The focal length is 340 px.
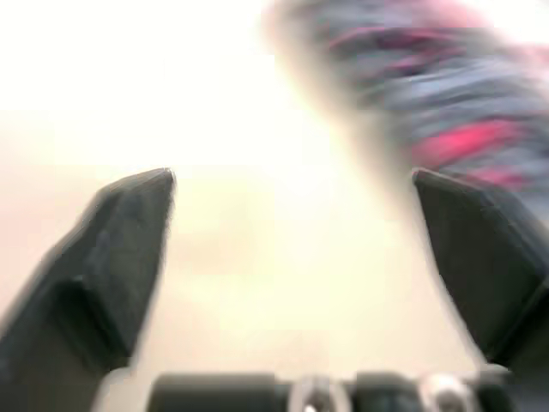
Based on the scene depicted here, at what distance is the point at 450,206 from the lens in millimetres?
76

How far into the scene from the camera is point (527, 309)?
0.186 feet

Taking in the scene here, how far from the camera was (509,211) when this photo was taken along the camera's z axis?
0.063 metres

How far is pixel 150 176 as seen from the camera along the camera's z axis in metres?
0.086

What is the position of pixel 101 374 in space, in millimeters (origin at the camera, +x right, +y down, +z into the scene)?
(-32, 31, 61)

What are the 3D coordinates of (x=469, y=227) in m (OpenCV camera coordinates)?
(0.041, 0.005, 0.070)

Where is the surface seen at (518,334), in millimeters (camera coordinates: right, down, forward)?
(44, 23, 60)

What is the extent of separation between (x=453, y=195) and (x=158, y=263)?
2.78 inches

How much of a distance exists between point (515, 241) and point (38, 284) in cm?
8.1

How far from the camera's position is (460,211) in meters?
0.073

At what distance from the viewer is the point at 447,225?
0.258 ft

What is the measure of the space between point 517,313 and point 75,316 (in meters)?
0.076

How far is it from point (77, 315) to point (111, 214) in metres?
0.018

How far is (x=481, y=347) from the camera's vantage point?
0.068 meters

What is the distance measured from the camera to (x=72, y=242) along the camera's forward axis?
0.195 ft

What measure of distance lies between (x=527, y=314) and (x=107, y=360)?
76 mm

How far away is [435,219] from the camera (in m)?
0.085
